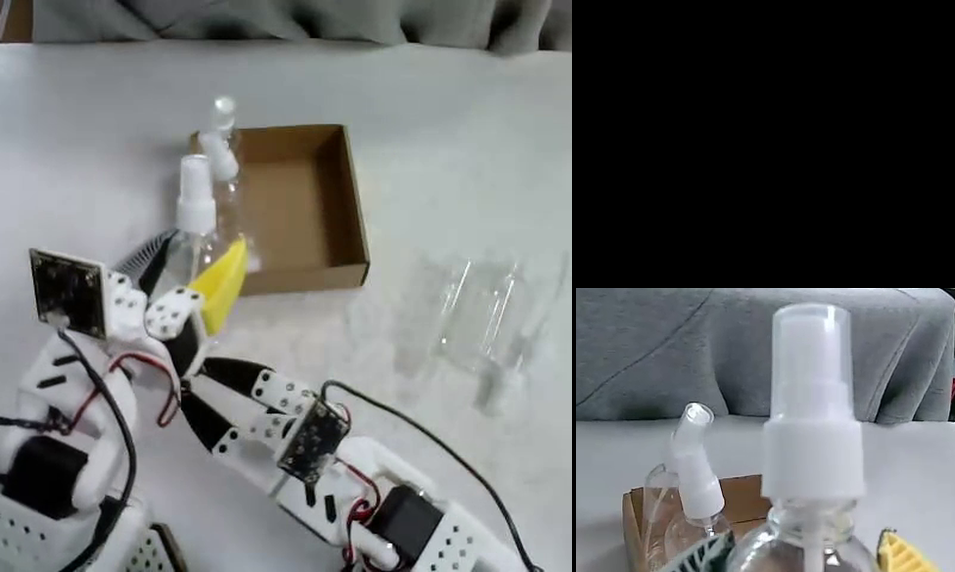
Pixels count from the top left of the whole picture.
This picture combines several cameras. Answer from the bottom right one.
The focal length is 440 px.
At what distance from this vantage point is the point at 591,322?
0.41 metres

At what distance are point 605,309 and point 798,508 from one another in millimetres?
356

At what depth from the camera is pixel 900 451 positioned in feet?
1.75

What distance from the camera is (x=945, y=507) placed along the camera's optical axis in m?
0.45

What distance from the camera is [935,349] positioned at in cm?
53.0

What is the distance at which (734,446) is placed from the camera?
1.653 ft

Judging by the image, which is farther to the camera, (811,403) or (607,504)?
(607,504)

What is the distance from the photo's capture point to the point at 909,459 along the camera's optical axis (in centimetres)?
52.1

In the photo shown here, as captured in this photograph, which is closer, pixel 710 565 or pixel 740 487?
pixel 710 565

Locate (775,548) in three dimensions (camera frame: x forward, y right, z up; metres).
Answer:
(0.099, 0.002, -0.027)

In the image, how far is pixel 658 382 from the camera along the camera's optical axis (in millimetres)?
490

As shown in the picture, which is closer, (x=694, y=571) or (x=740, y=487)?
(x=694, y=571)

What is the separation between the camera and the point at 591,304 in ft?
1.28

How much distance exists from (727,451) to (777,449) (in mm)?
401

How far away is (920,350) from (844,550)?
478 millimetres

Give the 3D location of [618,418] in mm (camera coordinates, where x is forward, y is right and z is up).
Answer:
(530, -173, 14)

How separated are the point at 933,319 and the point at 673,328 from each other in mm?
285

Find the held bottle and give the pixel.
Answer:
(689, 499)

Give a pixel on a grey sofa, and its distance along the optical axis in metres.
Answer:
(615,332), 0.420 metres
